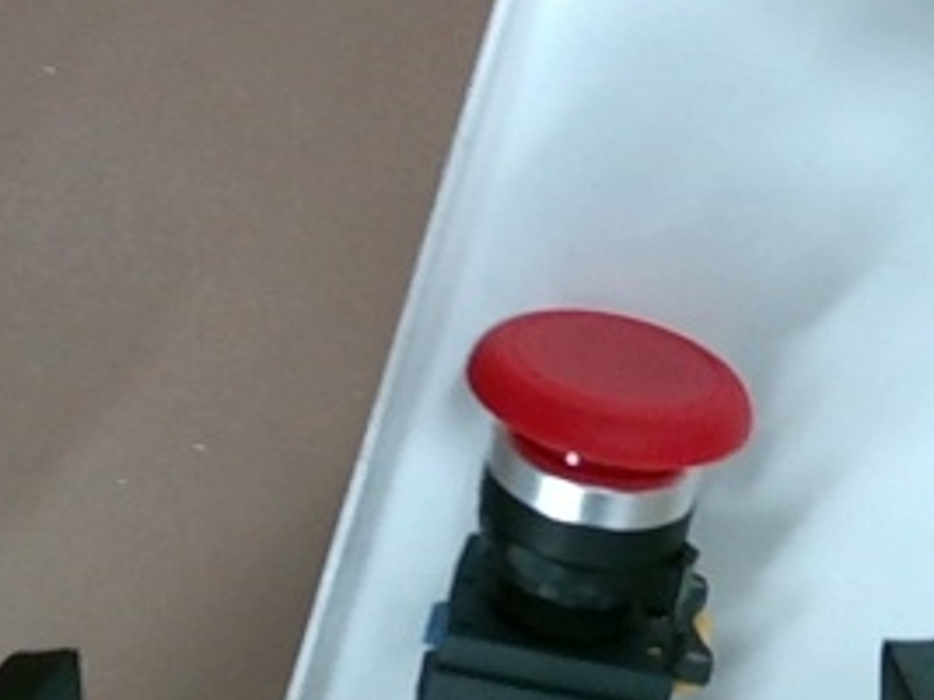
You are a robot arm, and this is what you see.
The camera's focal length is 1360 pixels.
The physical length of the red cap comes to roughly 1.5 inches.
From where the picture was taken, the red cap is about 7.0 inches away.
